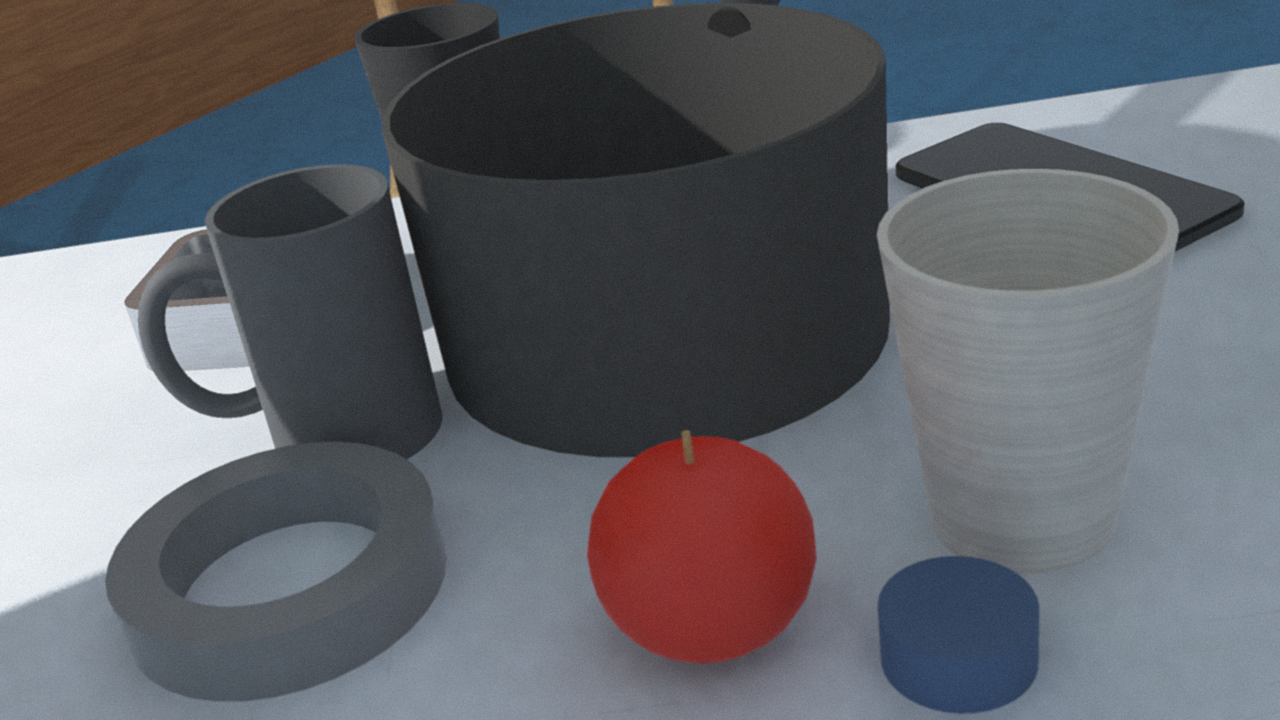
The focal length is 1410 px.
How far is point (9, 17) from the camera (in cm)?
315.6
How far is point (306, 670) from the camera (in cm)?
44.3
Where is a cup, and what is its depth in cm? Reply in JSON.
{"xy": [1028, 360], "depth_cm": 39.8}
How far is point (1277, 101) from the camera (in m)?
0.75
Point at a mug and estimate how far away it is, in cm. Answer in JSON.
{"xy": [310, 312], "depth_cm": 51.3}
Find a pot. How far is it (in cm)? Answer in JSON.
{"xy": [654, 258], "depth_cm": 49.0}
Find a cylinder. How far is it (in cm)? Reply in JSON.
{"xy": [959, 634], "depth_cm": 40.0}
